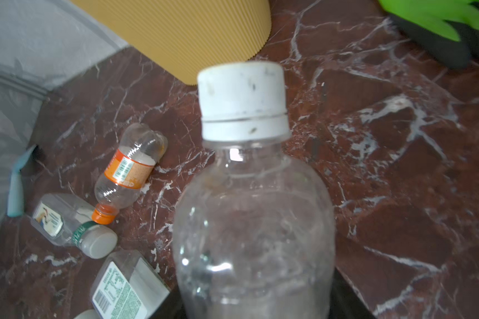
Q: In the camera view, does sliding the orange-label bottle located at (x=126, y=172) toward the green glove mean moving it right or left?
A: right
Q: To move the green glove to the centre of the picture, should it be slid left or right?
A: left
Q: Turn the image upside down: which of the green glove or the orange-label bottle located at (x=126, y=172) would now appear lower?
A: the green glove
